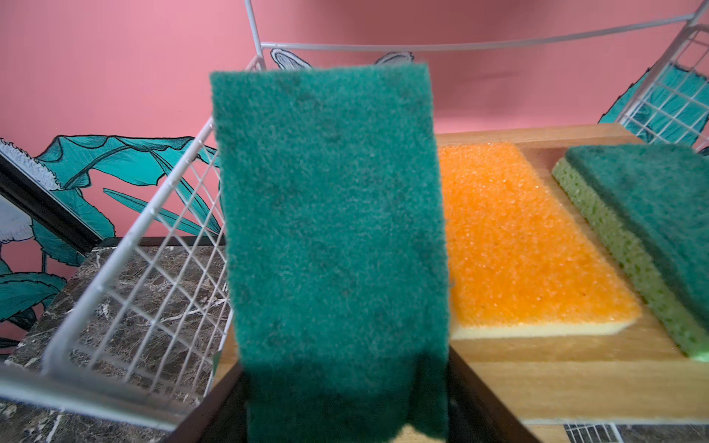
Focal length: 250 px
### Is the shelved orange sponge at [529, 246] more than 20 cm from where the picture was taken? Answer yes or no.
no

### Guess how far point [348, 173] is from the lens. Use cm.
7.3 cm

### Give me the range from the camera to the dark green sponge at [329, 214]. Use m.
0.073 m

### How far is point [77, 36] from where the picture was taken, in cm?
28.0 cm

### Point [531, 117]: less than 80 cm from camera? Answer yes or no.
yes

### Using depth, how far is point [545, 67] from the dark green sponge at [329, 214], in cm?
37.5 cm

